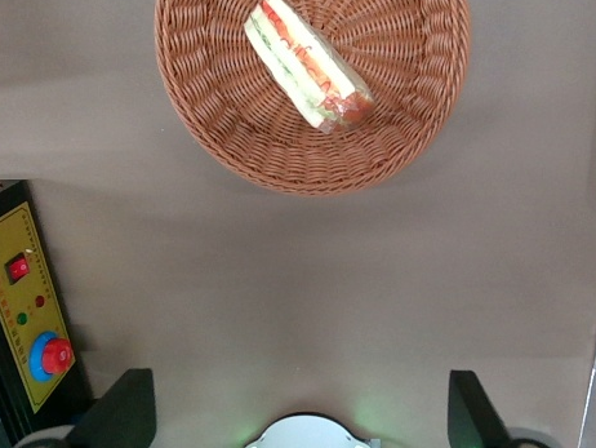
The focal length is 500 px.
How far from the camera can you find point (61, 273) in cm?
66.2

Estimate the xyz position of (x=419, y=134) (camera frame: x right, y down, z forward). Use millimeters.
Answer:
(121, -88, 484)

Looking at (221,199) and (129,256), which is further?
(129,256)

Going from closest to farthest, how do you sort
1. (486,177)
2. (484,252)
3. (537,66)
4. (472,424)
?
(472,424)
(537,66)
(486,177)
(484,252)

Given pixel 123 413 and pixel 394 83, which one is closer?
pixel 123 413

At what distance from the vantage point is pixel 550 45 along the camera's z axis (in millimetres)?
485

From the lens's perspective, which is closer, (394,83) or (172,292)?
(394,83)

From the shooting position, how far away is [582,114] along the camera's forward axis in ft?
1.670

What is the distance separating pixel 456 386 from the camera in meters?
0.133

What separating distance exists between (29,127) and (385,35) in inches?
15.96

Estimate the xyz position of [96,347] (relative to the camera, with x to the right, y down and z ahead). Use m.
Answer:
(-0.272, 0.168, 0.707)

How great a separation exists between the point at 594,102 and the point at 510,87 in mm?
93

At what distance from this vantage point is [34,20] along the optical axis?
0.535 meters

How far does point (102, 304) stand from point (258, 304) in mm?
205

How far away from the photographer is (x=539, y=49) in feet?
1.602

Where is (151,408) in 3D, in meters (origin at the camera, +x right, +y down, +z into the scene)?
(-0.043, 0.055, 0.154)

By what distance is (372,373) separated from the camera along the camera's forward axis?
680 mm

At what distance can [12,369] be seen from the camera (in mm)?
581

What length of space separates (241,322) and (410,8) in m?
0.429

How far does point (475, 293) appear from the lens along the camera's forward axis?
61.3 centimetres

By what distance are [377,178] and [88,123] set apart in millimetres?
326

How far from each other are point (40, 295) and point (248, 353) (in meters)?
0.264

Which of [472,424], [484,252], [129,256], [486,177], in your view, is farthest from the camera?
[129,256]
